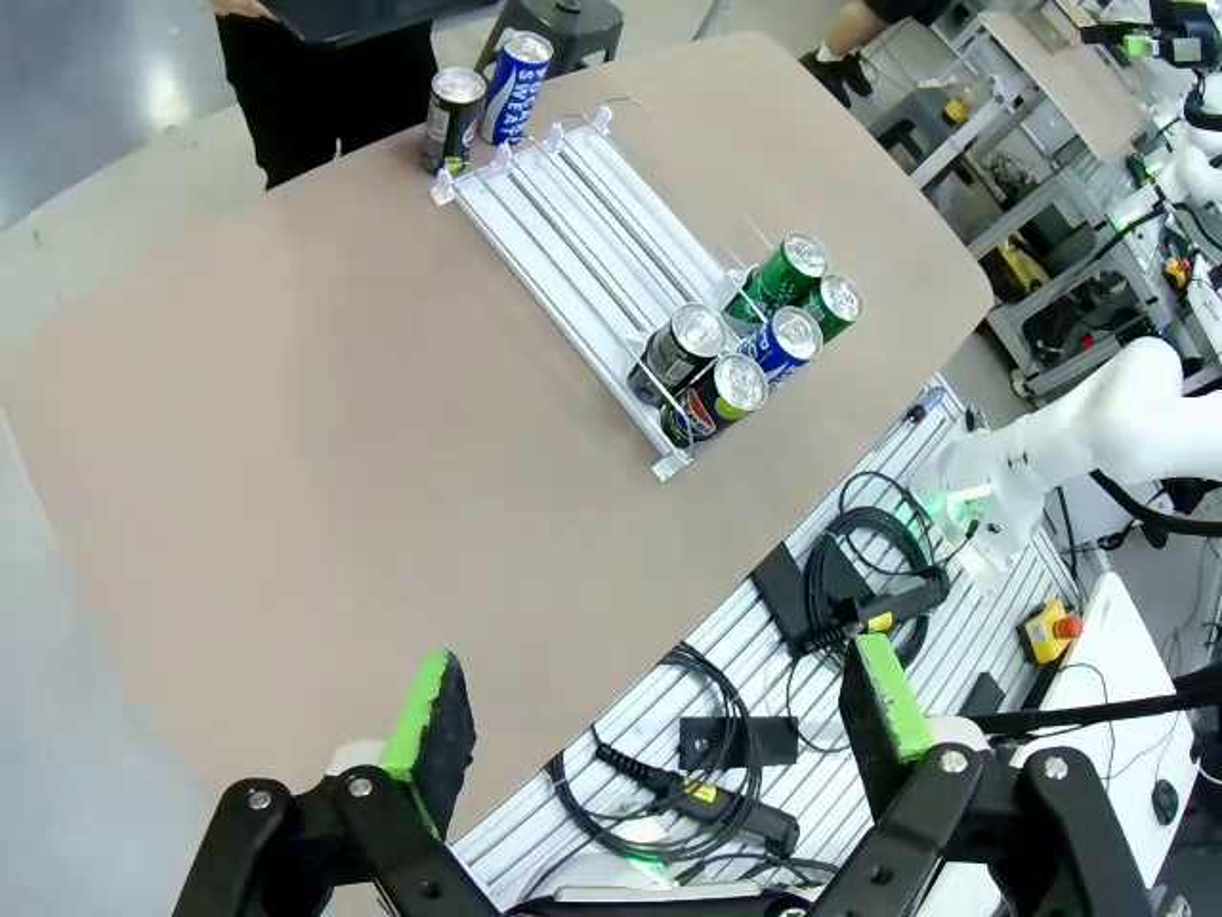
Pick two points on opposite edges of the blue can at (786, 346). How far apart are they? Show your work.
Actual size ≈ 4.8 cm
Edges: (767, 323), (802, 366)
Size in pixels = √((802 − 767)² + (366 − 323)²) = 55 px
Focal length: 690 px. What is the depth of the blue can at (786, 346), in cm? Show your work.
Depth = focal length × actual size / size in pixels = 690 × 4.8 / 55 = 60.2 cm
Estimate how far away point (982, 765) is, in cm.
8.9
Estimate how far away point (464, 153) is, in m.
0.660
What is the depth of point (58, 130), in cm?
137.5
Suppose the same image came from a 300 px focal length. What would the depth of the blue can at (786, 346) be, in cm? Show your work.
Depth = focal length × actual size / size in pixels = 300 × 4.8 / 55 = 26.2 cm
